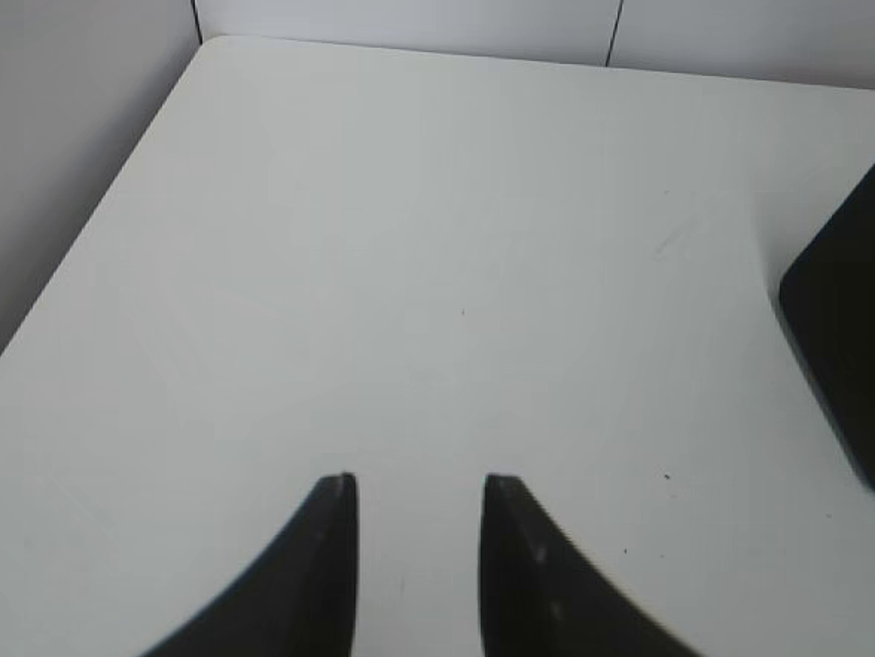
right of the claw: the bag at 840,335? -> yes
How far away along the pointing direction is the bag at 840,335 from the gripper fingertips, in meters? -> 0.263 m
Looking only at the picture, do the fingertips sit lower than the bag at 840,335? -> yes
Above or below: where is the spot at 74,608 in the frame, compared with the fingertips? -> below
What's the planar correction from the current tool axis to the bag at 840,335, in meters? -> 0.222 m to the right and 0.062 m down
